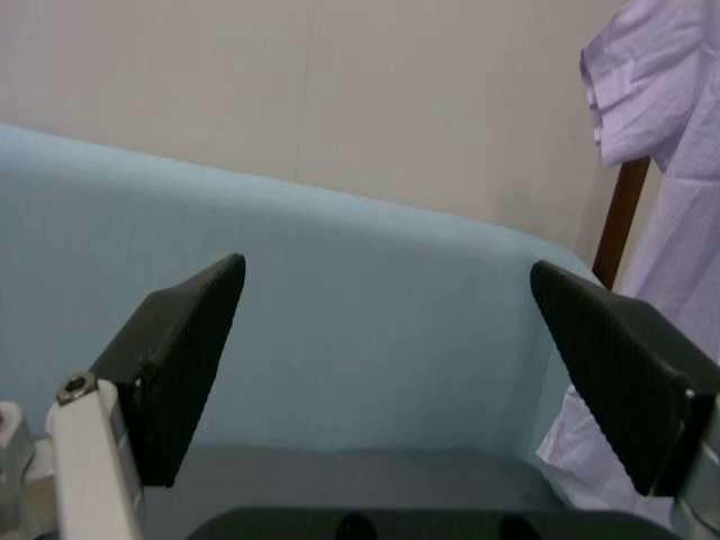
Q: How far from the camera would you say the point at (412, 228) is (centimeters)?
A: 36.3 centimeters
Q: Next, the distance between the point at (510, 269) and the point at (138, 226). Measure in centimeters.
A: 35.6 centimeters
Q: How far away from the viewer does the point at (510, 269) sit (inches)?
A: 15.1 inches
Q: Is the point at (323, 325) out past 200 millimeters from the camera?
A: yep
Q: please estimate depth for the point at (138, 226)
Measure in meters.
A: 0.311 meters
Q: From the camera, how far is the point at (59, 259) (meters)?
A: 0.307 meters
